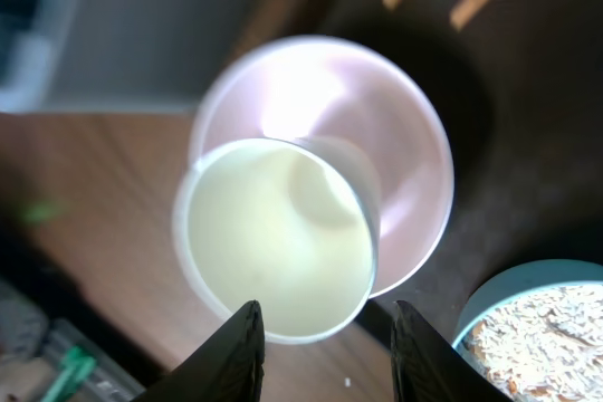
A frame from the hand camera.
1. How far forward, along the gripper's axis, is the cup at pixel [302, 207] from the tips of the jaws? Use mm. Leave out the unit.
115
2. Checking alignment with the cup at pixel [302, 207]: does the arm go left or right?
left
